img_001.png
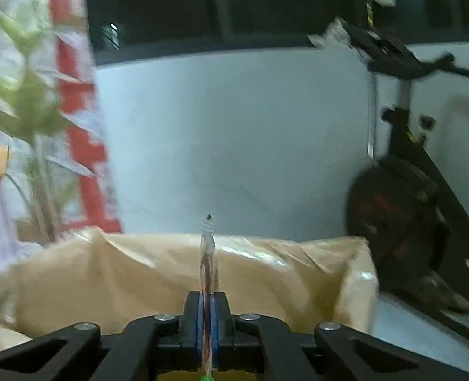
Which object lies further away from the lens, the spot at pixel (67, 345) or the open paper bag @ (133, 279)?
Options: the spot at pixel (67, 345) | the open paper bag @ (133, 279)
the open paper bag @ (133, 279)
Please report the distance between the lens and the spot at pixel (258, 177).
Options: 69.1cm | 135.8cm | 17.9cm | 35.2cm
135.8cm
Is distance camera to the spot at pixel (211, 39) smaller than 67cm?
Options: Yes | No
No
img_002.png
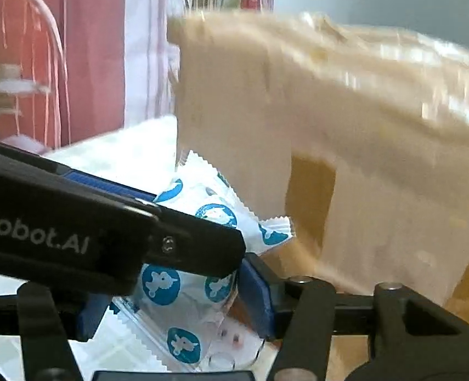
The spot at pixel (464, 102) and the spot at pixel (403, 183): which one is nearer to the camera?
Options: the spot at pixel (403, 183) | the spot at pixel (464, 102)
the spot at pixel (464, 102)
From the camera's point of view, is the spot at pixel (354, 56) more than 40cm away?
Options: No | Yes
No
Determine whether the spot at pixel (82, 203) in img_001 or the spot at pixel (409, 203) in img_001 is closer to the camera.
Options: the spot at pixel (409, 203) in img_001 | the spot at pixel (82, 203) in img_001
the spot at pixel (82, 203) in img_001
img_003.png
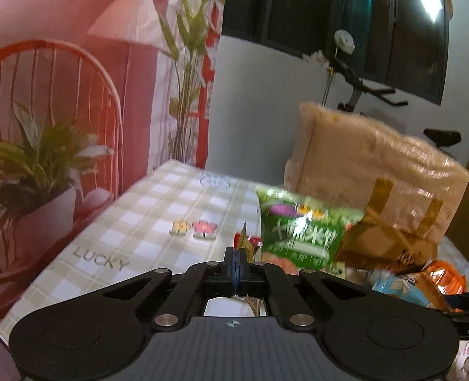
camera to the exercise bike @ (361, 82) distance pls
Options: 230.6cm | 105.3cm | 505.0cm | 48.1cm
105.3cm
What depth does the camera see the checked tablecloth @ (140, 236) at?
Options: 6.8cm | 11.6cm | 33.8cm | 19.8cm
33.8cm
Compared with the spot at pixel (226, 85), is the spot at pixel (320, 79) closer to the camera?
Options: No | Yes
No
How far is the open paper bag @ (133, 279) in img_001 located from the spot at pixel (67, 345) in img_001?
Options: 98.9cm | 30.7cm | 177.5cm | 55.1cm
30.7cm
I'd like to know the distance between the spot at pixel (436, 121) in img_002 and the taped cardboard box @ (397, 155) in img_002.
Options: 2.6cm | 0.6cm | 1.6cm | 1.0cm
2.6cm
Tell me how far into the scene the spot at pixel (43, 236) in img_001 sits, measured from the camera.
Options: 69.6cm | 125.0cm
69.6cm
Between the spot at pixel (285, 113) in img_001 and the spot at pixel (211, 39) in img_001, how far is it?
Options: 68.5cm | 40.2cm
40.2cm
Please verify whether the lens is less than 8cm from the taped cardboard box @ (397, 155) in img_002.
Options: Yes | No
No
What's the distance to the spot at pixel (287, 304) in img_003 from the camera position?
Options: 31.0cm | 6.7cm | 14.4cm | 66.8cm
6.7cm
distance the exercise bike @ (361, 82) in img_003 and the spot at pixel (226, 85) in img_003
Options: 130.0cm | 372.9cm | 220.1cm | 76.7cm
76.7cm
